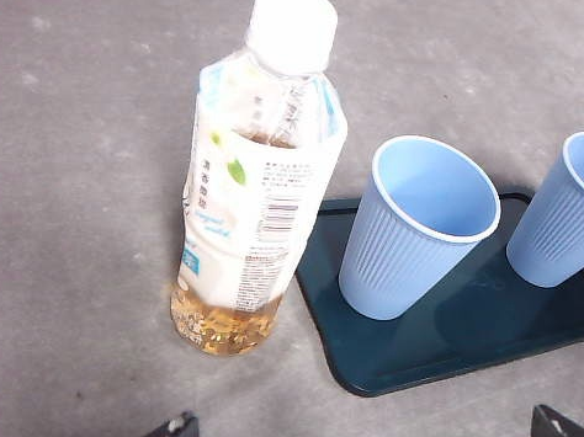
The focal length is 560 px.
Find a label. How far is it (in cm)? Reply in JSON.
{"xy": [251, 197], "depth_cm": 23.1}
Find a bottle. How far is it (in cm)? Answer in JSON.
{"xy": [271, 123], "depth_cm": 21.8}
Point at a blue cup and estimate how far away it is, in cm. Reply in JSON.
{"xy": [429, 204], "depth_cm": 37.8}
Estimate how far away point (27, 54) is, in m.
0.43
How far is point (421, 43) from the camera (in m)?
0.63
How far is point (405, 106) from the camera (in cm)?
55.1
